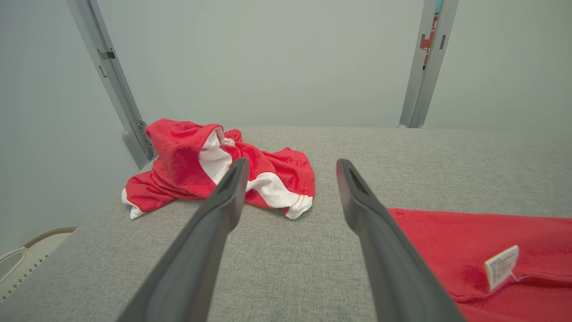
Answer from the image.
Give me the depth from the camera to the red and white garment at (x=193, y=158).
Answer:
24.1 centimetres.
